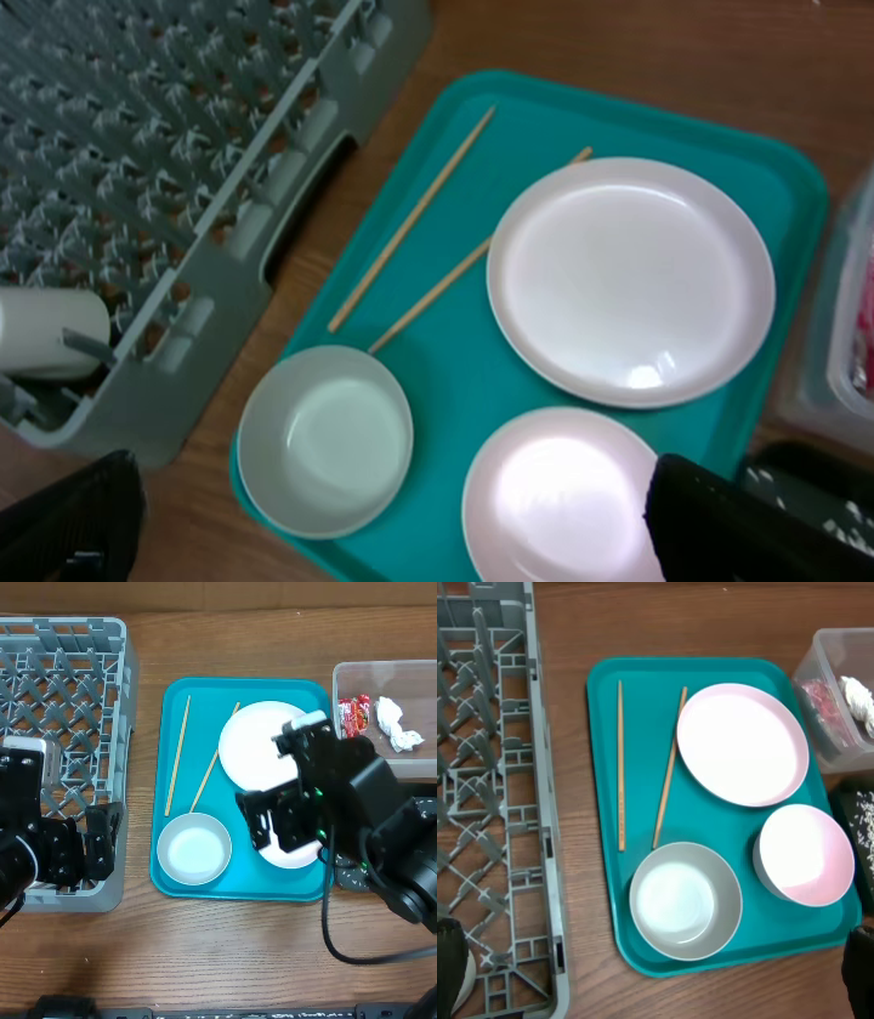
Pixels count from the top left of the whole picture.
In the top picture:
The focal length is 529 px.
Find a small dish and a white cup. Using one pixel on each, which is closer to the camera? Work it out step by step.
Small dish: at (560, 494), depth ≈ 32.5 cm
White cup: at (25, 329), depth ≈ 36.6 cm
Compare the depths: 32.5 < 36.6
Answer: small dish
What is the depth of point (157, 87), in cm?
54.1
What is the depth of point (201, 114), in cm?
50.4
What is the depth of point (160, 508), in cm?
40.0
